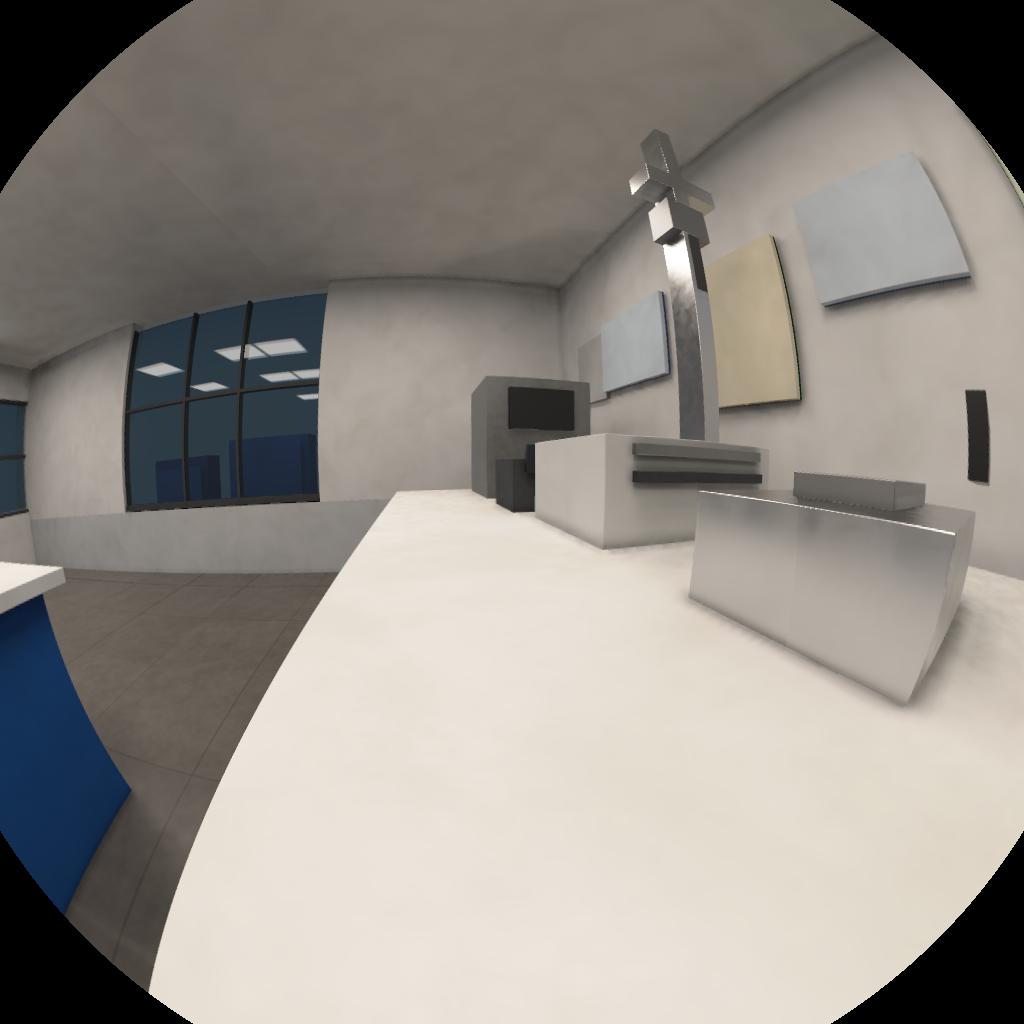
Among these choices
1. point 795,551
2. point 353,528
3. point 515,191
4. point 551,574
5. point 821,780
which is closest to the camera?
point 821,780

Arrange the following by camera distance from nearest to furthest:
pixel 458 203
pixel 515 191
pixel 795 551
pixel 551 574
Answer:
pixel 795 551 < pixel 551 574 < pixel 515 191 < pixel 458 203

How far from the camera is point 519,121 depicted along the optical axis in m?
1.227

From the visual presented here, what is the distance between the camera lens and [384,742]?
24.4cm

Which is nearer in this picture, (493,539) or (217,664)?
(493,539)

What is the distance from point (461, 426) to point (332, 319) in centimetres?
185.1

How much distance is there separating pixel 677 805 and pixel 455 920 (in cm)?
15.9

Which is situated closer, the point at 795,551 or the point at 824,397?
the point at 795,551

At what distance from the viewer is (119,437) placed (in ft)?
8.224

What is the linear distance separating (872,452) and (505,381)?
1.915 metres

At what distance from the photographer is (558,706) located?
0.991 ft

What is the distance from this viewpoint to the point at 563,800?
0.191 meters

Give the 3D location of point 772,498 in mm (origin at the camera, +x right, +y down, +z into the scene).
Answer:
(359, -19, 412)

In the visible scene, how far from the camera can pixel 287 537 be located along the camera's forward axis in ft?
10.882

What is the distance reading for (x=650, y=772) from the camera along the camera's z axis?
0.681 feet

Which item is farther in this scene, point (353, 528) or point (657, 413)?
point (353, 528)

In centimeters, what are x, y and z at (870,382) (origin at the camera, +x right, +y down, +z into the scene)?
(137.4, -49.6, 84.1)

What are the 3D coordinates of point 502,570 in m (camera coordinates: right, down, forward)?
(-0.019, 0.119, 0.735)

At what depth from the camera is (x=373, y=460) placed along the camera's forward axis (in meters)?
3.459

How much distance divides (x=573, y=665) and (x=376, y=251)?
3.730m

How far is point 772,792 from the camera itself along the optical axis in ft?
0.511

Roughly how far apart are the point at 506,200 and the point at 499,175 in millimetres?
311

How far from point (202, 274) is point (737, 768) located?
458.5 centimetres
